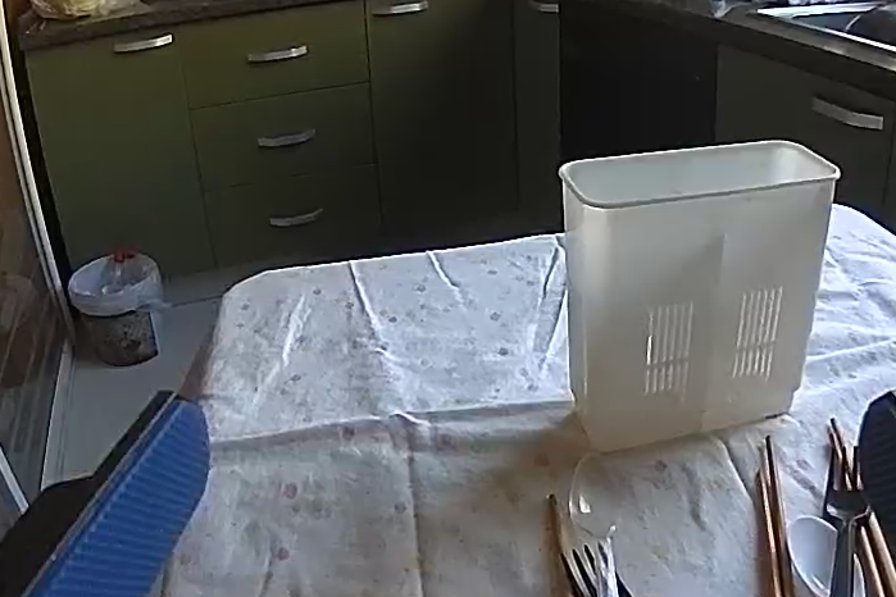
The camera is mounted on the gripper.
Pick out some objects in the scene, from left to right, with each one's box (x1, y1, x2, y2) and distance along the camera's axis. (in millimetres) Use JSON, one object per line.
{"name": "white trash bin", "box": [67, 251, 163, 366], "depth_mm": 1660}
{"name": "translucent plastic container", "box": [561, 142, 838, 450], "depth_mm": 396}

